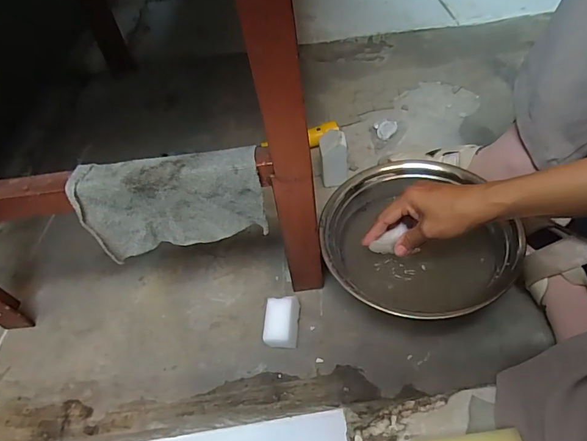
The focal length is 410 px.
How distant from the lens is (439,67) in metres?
0.822

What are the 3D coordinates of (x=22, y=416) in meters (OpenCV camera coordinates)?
(-0.288, 0.210, 0.478)

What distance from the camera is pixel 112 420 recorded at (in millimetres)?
462

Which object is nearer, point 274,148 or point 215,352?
point 274,148

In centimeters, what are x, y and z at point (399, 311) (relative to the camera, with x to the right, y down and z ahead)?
(10.9, 9.3, 41.3)

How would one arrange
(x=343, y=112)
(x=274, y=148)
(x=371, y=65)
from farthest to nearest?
(x=371, y=65)
(x=343, y=112)
(x=274, y=148)

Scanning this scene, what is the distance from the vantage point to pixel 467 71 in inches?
31.67

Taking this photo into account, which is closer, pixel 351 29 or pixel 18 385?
pixel 18 385

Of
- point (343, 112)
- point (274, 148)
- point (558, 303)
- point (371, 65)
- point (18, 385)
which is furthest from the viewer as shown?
point (371, 65)

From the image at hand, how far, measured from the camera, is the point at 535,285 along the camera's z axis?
443 millimetres

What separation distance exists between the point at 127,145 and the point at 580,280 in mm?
722

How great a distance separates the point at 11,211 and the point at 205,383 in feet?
0.839

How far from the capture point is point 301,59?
86.7cm

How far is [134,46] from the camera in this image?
1.019 meters

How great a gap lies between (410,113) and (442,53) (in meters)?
0.235

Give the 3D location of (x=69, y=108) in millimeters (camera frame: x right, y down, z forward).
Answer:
(-455, -230, 891)

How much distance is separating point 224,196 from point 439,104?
511 mm

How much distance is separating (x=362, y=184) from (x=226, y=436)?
0.332 meters

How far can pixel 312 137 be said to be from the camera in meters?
0.688

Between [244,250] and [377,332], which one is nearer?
[377,332]

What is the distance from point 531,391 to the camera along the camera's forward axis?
382 mm

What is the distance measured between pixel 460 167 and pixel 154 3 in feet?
3.448

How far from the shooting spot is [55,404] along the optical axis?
48.2 centimetres
